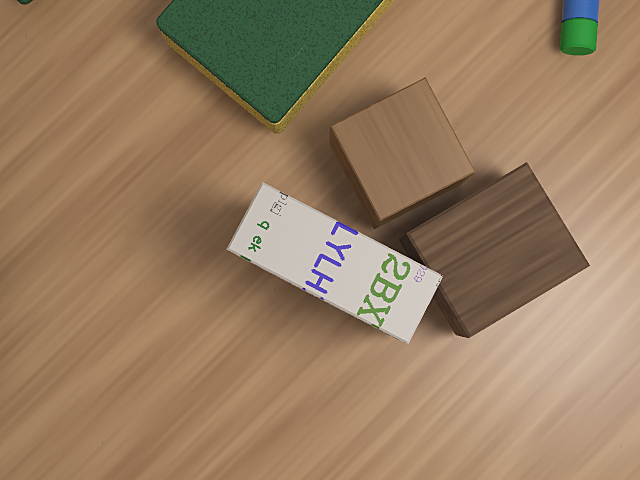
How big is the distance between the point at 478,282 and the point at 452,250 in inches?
0.66

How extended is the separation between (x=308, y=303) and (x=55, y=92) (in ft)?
0.497

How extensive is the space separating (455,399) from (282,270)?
12.6cm

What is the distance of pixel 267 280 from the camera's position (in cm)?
42.8

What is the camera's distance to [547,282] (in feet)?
1.268

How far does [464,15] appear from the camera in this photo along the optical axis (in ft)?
1.431

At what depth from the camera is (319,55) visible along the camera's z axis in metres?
0.403

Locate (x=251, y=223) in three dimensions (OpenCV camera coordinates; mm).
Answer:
(-25, -6, 344)

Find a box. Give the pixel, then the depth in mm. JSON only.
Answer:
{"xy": [334, 263], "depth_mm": 343}

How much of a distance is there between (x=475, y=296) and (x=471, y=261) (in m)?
0.014

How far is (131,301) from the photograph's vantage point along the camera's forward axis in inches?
16.83

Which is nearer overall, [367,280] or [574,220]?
[367,280]

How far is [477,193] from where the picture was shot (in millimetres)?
389

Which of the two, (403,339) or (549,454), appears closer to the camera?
(403,339)

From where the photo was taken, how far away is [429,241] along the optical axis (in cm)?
38.8

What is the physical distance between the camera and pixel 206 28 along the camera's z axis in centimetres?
40.4

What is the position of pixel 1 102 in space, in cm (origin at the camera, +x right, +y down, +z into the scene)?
(-14.6, -6.3, 43.4)
